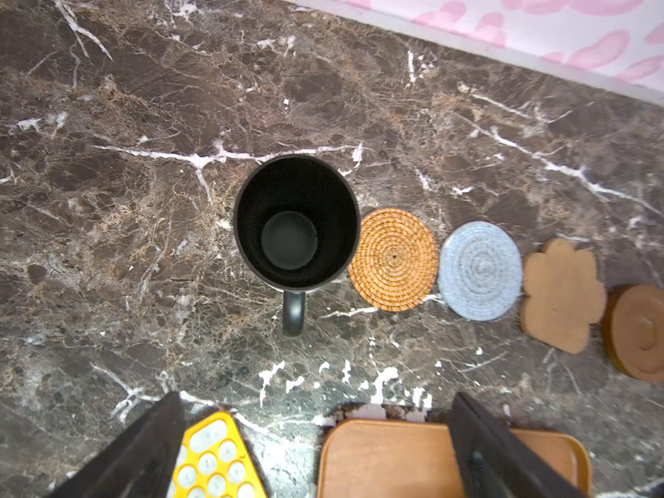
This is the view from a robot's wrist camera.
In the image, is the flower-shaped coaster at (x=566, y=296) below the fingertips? No
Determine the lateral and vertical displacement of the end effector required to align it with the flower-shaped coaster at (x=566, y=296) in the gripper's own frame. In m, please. Right: 0.309 meters / down: 0.111 meters
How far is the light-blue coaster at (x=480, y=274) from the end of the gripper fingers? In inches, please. About 11.8 inches
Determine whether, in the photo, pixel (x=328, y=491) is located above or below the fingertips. Below
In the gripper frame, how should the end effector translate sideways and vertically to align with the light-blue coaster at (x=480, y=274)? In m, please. Right: 0.196 meters / down: 0.081 meters
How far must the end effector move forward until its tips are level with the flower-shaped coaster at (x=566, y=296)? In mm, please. About 211 millimeters
